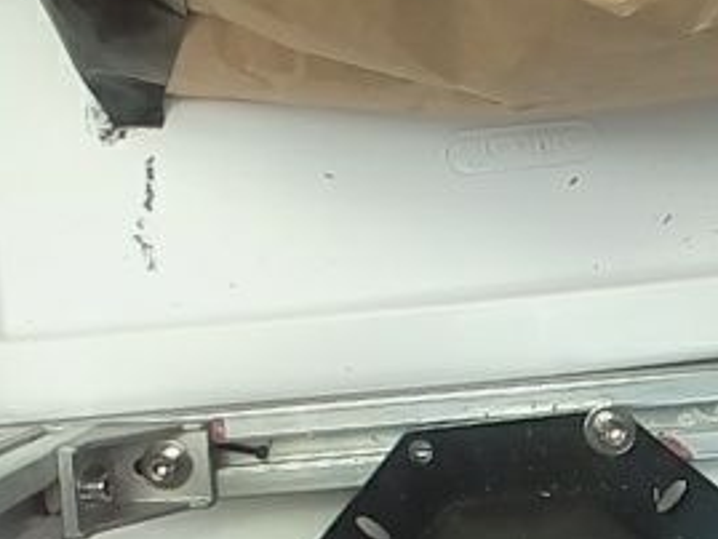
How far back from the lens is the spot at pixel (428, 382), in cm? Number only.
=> 29.3
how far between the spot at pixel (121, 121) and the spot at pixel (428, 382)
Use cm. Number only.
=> 13.4
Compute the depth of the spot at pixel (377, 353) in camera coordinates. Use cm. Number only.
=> 29.5
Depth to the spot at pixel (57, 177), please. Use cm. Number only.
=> 30.7
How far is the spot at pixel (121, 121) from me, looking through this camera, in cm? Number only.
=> 30.0
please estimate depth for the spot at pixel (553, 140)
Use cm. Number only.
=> 29.1
